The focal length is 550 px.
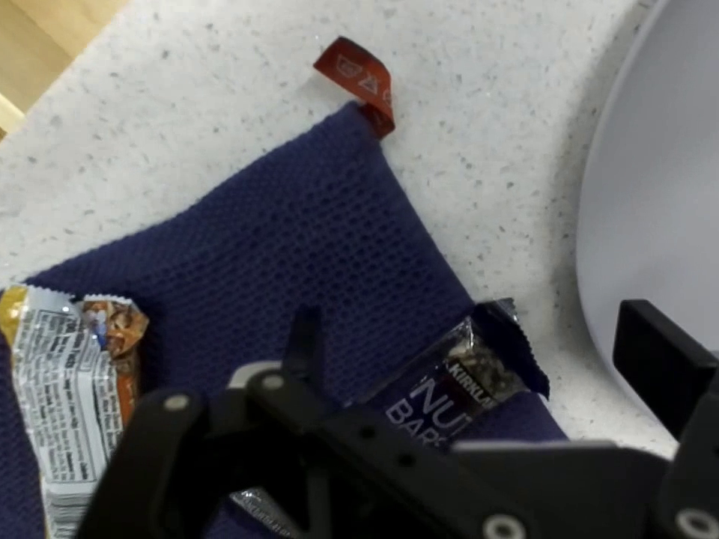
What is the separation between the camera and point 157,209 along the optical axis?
194 mm

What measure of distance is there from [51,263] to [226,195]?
7.1 cm

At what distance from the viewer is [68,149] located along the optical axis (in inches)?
7.20

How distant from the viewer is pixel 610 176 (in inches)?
7.30

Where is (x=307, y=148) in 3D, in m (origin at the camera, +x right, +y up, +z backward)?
(-0.017, 0.040, -0.181)

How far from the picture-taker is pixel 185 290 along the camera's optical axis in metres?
0.20

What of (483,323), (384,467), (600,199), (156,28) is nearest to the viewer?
(384,467)

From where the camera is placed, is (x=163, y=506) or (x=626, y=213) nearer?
(x=163, y=506)

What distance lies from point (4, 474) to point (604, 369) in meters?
0.26

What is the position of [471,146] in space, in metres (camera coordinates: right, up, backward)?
(0.039, 0.043, -0.190)

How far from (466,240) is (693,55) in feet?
0.31

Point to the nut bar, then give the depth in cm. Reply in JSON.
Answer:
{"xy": [440, 394], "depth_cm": 21.2}

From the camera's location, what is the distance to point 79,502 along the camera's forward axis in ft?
0.69

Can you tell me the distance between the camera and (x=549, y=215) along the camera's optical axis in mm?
203

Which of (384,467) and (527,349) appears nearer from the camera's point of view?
(384,467)

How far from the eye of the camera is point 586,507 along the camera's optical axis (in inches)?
3.20

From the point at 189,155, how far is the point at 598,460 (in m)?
0.15

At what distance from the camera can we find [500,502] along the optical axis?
7.3cm
